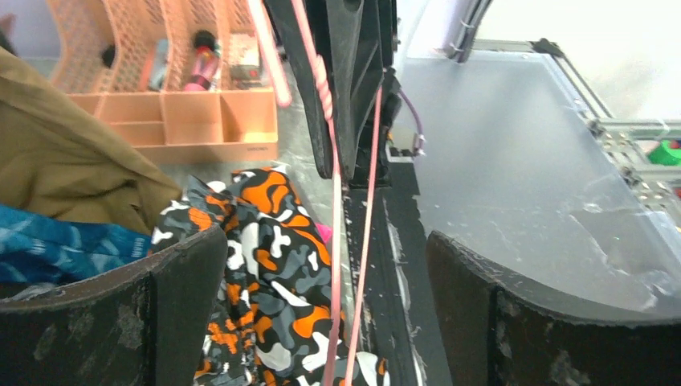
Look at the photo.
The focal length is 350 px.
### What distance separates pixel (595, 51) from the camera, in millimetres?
Seen from the camera, pixel (595, 51) lies at a depth of 1026 millimetres.

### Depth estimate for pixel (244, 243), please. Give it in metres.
The camera is separated from pixel (244, 243) by 0.386 metres.

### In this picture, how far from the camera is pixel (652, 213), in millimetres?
Looking through the camera, pixel (652, 213) is about 568 millimetres away.

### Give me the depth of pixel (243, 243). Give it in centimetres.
In camera coordinates, pixel (243, 243) has a depth of 38.6 centimetres.

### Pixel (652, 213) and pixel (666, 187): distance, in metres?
Measured in 3D, the distance from pixel (652, 213) to pixel (666, 187) is 0.070 metres.

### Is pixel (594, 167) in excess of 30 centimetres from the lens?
yes

